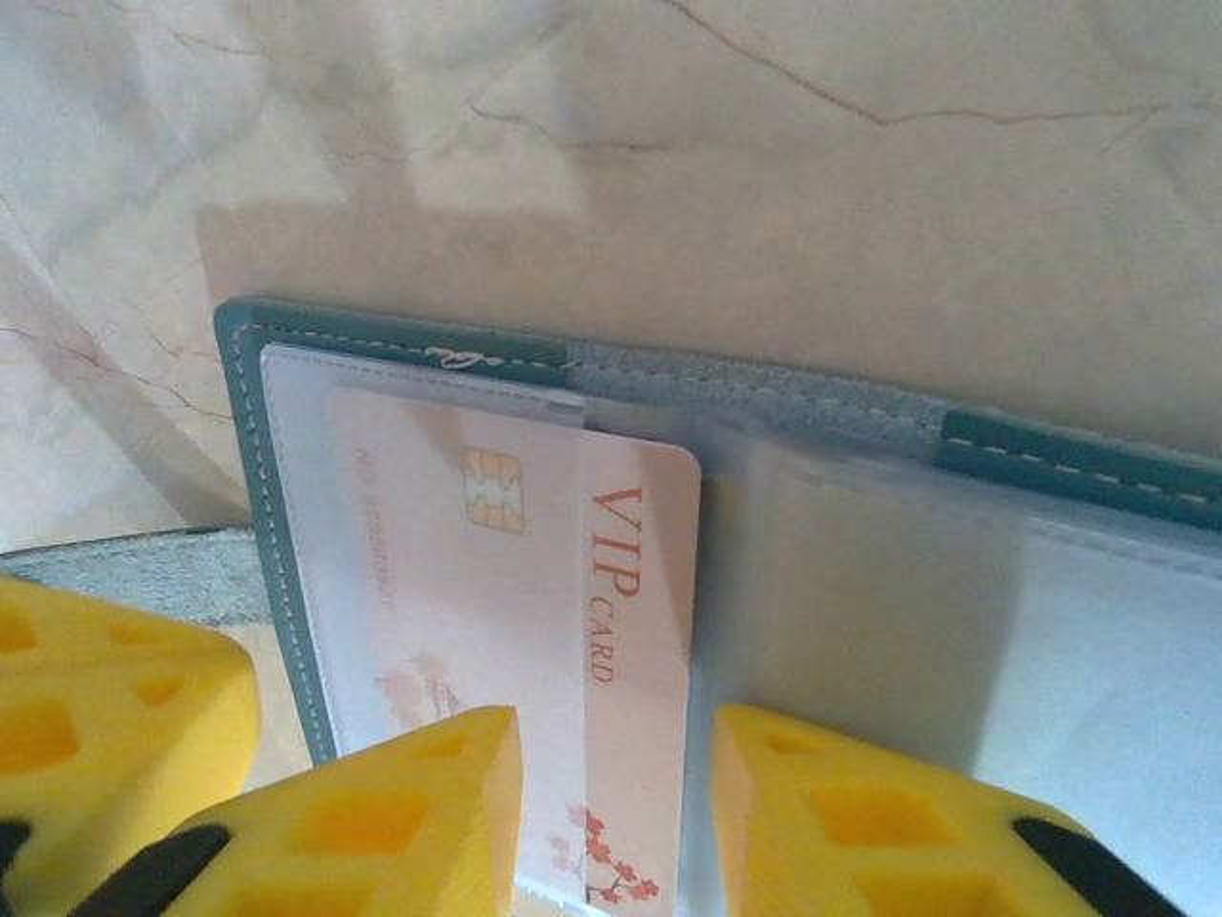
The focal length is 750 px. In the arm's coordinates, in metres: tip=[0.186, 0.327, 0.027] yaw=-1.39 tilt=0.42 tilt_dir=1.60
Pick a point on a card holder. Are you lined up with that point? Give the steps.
Card holder: at (982, 593)
Where the gripper would land: (639, 701)
Error right in the picture ≈ 0.037 m
Error up in the picture ≈ 0.028 m
Picture right, in the arm's axes = (cos(yaw), sin(yaw)) = (cos(-1.39), sin(-1.39)) = (0.180, -0.984)
Picture up, in the arm's axes = (-sin(yaw), cos(yaw)) = (0.984, 0.180)
Move = error right · picture right + error up · picture up = 0.037 · (0.180, -0.984) + 0.028 · (0.984, 0.180) = (0.034, -0.031) m
Goal = tip + move = (0.186, 0.327) + (0.034, -0.031) = (0.220, 0.296) m
Length of the move = √(0.034² + (-0.031)²) = 0.046 m
Lined up (within 0.02 m)? 0.046 ≥ 0.02, so no
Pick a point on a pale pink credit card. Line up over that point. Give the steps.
Pale pink credit card: at (524, 553)
Where the gripper would land: (639, 701)
Error right in the picture ≈ -0.017 m
Error up in the picture ≈ 0.019 m
Picture right, in the arm's axes = (cos(yaw), sin(yaw)) = (cos(-1.39), sin(-1.39)) = (0.180, -0.984)
Picture up, in the arm's axes = (-sin(yaw), cos(yaw)) = (0.984, 0.180)
Move = error right · picture right + error up · picture up = -0.017 · (0.180, -0.984) + 0.019 · (0.984, 0.180) = (0.016, 0.020) m
Goal = tip + move = (0.186, 0.327) + (0.016, 0.020) = (0.202, 0.347) m
Length of the move = √(0.016² + 0.020²) = 0.026 m
Lined up already (within 0.02 m)? 0.026 ≥ 0.02, so no
